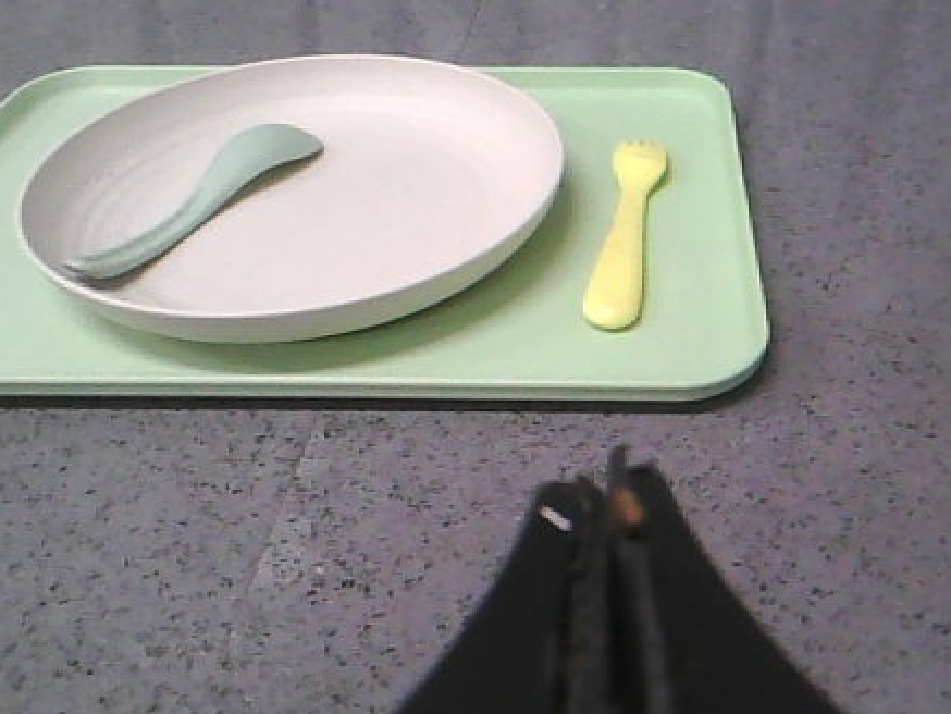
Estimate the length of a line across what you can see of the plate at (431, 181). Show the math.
Actual span ≈ 21.6 cm
Edge pixels: (26, 244), (562, 154)
Apparent span = √((562 - 26)² + (244 - 154)²) = 544 px
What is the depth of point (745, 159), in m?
0.524
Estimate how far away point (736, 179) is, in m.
0.486
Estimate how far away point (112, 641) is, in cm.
29.9
